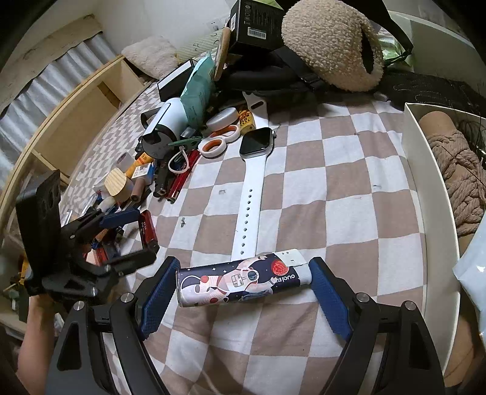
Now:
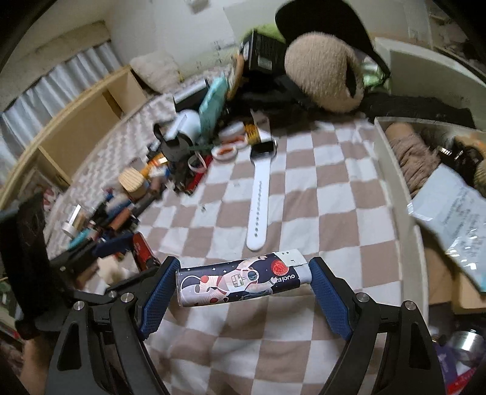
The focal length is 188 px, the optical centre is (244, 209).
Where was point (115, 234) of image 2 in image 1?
[102, 244]
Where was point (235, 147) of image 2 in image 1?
[224, 140]
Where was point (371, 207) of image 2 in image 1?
[399, 235]
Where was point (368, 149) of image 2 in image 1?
[395, 143]
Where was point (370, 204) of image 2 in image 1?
[397, 229]
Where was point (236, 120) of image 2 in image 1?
[228, 104]
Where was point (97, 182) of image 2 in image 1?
[91, 181]
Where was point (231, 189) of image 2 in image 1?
[215, 197]
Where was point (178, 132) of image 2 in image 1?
[158, 125]
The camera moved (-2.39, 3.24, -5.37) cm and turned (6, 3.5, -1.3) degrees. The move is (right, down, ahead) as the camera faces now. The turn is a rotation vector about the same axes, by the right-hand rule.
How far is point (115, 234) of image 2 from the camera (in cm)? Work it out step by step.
Same point in image 1: (102, 244)
Lens distortion: too large to triangulate
Depth by eye ≈ 27.0 cm
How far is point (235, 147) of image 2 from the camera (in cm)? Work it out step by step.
Same point in image 1: (224, 140)
Lens distortion: small
Without the rotation = (224, 140) rotated by (-6, -3.5, 1.3) degrees = (214, 161)
Shift in x = 214 − 235 = -21 px
Pixels from centre = 214 − 244 = -30 px
Depth = (focal length × move right − pixels from centre × move ahead) ÷ shift = (188 × (-2.39) − (-30) × (-5.37)) ÷ (-21) = (-449.32 − 161.1) ÷ (-21) = -610.42 ÷ (-21) = 29.1 cm
